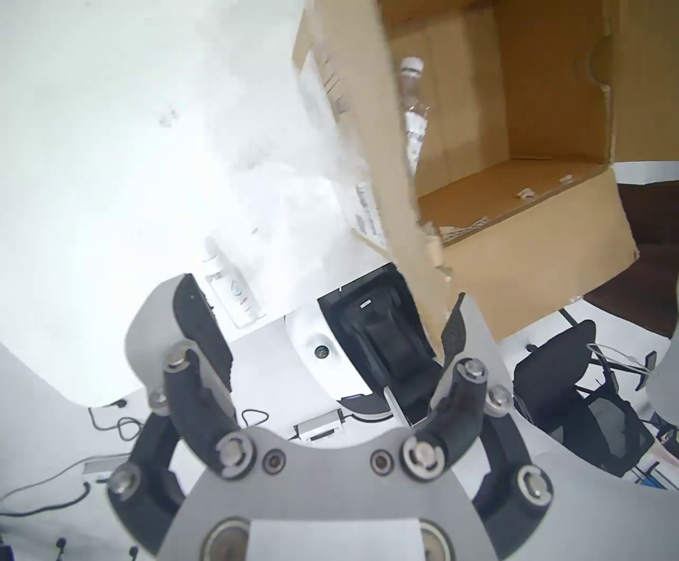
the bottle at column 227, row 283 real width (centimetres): 4.4
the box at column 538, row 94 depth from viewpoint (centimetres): 31.8
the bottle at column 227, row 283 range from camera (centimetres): 35.7
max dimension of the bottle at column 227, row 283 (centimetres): 13.3
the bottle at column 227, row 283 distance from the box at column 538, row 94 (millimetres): 503
